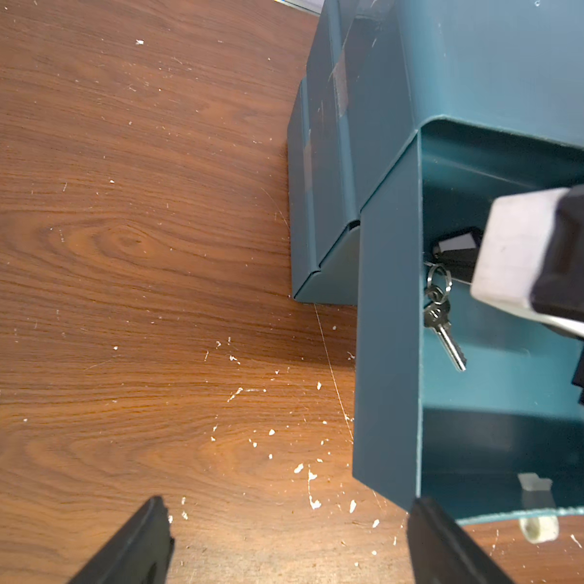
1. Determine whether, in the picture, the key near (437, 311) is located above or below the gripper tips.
above
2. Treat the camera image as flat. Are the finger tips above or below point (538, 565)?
above
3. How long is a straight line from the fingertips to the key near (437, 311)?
15.0 cm
